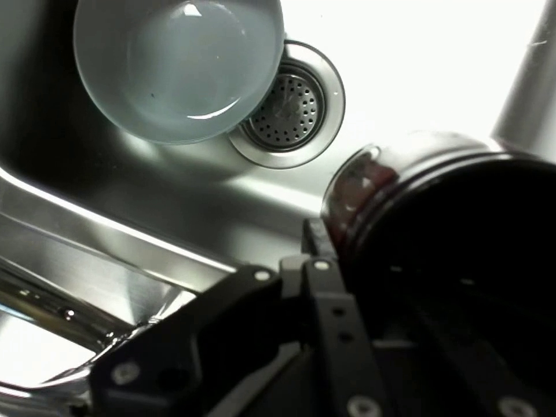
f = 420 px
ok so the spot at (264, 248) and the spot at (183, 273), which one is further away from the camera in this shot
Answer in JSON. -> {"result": "spot at (264, 248)"}
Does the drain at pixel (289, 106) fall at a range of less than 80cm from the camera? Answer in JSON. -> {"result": true}
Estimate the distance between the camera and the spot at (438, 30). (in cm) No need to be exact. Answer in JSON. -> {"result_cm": 37}
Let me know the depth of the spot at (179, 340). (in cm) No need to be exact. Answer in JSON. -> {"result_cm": 9}
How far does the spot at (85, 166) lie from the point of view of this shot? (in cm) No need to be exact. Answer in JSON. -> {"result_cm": 39}
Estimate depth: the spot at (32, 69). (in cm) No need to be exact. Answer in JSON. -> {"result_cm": 35}
